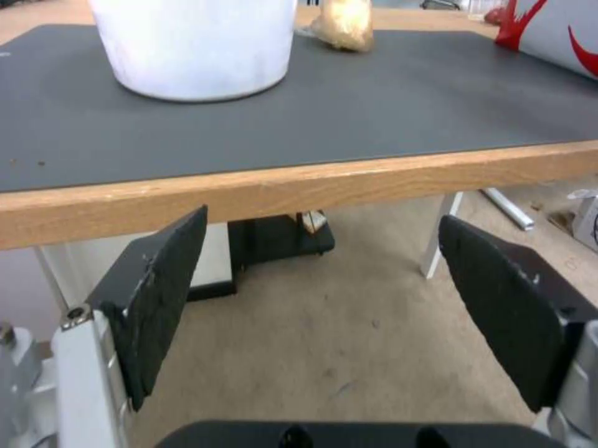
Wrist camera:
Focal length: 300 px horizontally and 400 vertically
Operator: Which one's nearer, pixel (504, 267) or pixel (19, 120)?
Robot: pixel (504, 267)
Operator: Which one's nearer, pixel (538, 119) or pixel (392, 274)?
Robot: pixel (538, 119)
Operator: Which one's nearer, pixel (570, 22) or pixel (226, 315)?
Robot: pixel (570, 22)
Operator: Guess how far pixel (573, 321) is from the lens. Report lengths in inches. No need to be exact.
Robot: approx. 3 in
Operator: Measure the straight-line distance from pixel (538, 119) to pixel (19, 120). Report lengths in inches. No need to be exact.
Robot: approx. 19 in
